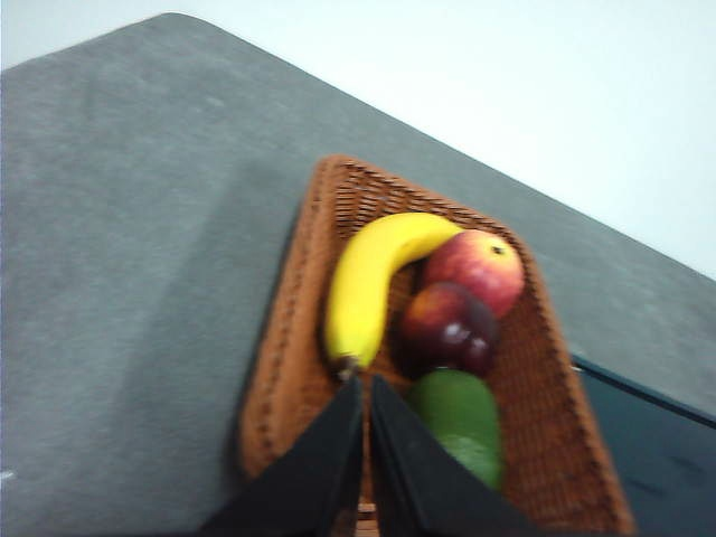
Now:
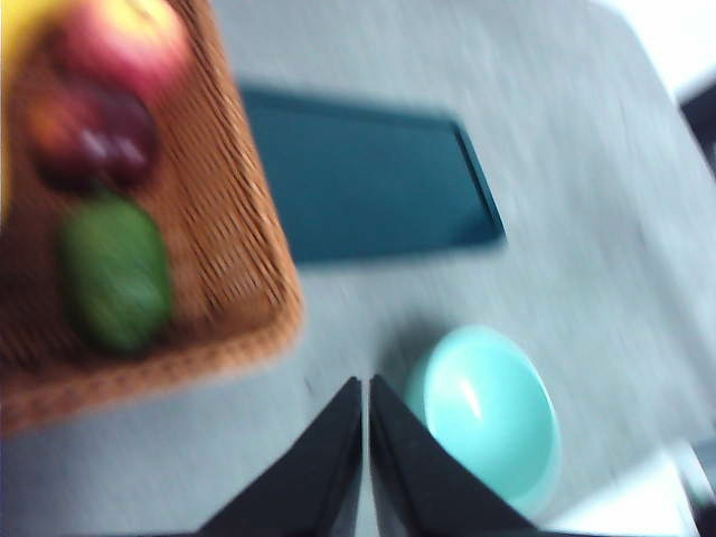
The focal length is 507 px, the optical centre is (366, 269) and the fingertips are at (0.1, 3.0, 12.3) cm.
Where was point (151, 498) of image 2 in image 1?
out of view
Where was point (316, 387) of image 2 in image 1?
out of view
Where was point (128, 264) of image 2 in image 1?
[473, 421]
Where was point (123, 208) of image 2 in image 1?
[471, 379]
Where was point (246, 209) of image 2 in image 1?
[572, 433]
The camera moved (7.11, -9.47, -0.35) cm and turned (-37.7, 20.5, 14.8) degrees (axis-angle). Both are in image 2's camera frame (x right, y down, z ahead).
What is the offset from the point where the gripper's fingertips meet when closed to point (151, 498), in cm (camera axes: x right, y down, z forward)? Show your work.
Match in image 1: out of view, so can't triangulate
Depth by eye ≈ 27.0 cm
Right of the camera = (x - centre x) × depth / focal length = (151 - 366) × 27.0 / 507 = -11.4 cm
Down from the camera = (y - centre y) × depth / focal length = (498 - 269) × 27.0 / 507 = 12.2 cm
From the fingertips = (right, down, depth) - fingertips = (-11.4, 12.2, 27.0) - (0.1, 3.0, 12.3) = (-11.5, 9.2, 14.7) cm
If I closed now, would that point be between the fingertips? no
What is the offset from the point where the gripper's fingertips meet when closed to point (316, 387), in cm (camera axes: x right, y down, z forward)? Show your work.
Match in image 1: out of view, so can't triangulate
Depth by eye ≈ 34.6 cm
Right of the camera = (x - centre x) × depth / focal length = (316 - 366) × 34.6 / 507 = -3.4 cm
Down from the camera = (y - centre y) × depth / focal length = (387 - 269) × 34.6 / 507 = 8.1 cm
From the fingertips = (right, down, depth) - fingertips = (-3.4, 8.1, 34.6) - (0.1, 3.0, 12.3) = (-3.5, 5.1, 22.3) cm
If I closed now, would that point be between the fingertips? no
